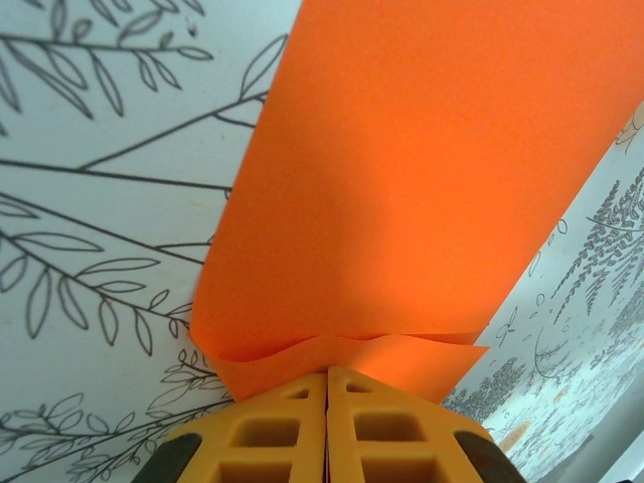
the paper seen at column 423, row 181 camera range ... 8 centimetres
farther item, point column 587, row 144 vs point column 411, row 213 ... Point column 587, row 144
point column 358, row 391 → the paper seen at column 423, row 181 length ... 4 centimetres
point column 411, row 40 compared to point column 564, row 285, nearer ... Point column 411, row 40
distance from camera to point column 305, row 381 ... 8 centimetres
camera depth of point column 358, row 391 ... 8 centimetres
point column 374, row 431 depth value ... 7 centimetres
